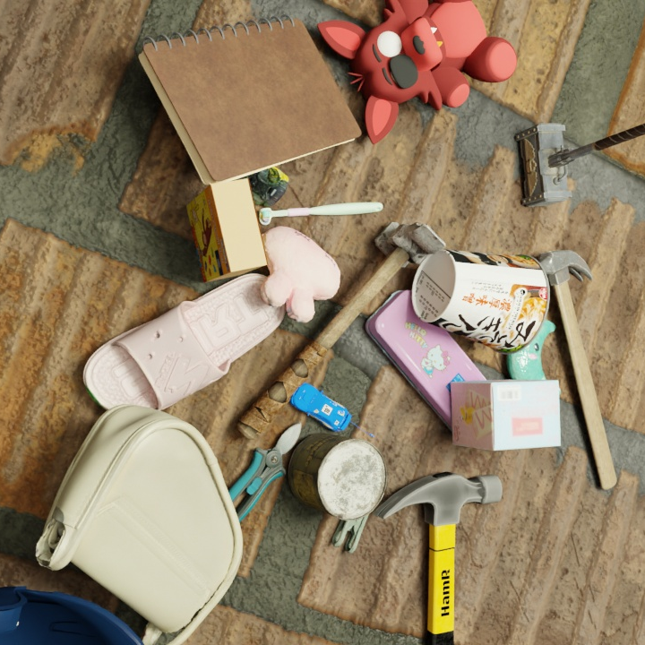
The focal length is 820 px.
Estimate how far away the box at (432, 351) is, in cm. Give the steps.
Edge pixels: (365, 322), (451, 423)
Physical size ≈ 16.3 cm
Apparent size = √((451 - 365)² + (423 - 322)²) = 133 px
Depth = focal length · physical size / apparent size = 820 · 16.3 / 133 = 100.5 cm
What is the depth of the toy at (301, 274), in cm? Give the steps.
Edge pixels: (299, 231), (300, 322)
Physical size ≈ 10.2 cm
Apparent size = √((300 - 299)² + (322 - 231)²) = 91 px
Depth = focal length · physical size / apparent size = 820 · 10.2 / 91 = 91.9 cm
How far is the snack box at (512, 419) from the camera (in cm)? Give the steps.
Edge pixels: (451, 416), (560, 414)
Physical size ≈ 12.8 cm
Apparent size = √((560 - 451)² + (416 - 414)²) = 109 px
Depth = focal length · physical size / apparent size = 820 · 12.8 / 109 = 96.3 cm
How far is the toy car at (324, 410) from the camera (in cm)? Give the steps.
Edge pixels: (295, 391), (349, 426)
Physical size ≈ 7.4 cm
Apparent size = √((349 - 295)² + (426 - 391)²) = 64 px
Depth = focal length · physical size / apparent size = 820 · 7.4 / 64 = 94.8 cm
